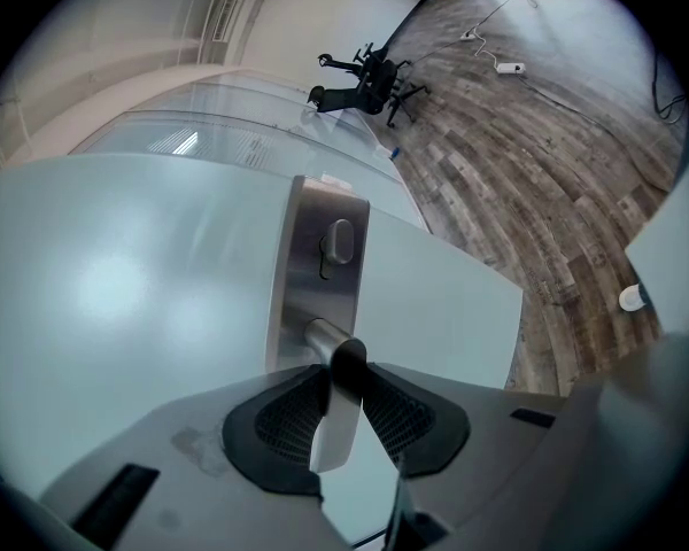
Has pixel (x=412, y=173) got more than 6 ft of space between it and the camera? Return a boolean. false
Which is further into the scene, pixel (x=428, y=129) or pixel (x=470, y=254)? pixel (x=428, y=129)
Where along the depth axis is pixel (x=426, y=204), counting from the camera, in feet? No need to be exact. 4 ft
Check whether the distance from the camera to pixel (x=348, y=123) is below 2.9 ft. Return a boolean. false
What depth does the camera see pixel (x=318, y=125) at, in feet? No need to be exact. 4 ft
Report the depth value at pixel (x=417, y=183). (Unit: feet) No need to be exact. 4 ft
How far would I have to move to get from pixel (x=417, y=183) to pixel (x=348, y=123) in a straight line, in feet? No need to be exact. 5 ft
